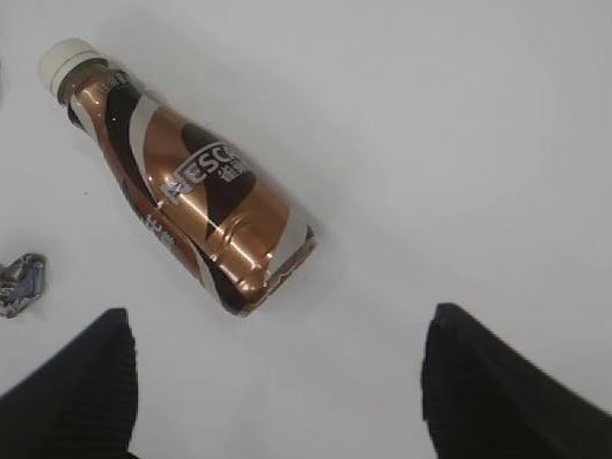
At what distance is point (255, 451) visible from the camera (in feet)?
1.036

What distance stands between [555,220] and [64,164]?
0.268 metres

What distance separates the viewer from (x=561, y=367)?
30.8cm

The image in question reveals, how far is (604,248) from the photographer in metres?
0.307

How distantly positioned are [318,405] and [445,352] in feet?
0.721

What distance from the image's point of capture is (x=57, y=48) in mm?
283

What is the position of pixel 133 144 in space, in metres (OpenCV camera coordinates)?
(-0.081, -0.040, 0.268)

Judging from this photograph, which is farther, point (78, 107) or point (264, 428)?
point (264, 428)

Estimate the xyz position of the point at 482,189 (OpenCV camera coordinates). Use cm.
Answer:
(9.3, -2.1, 31.0)

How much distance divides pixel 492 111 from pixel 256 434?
21.3 cm

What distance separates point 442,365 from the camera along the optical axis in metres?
0.109

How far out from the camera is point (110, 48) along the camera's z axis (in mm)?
321

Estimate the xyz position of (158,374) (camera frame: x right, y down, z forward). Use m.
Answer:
(-0.081, 0.079, 0.318)

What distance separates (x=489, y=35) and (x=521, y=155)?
0.066 m

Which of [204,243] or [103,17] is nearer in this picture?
[204,243]

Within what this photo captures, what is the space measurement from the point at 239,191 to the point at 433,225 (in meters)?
0.110

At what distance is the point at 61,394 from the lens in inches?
3.31

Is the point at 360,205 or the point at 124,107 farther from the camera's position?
the point at 360,205

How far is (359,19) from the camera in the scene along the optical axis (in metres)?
0.314

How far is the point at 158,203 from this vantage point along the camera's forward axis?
0.263 m

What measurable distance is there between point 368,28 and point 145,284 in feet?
0.611
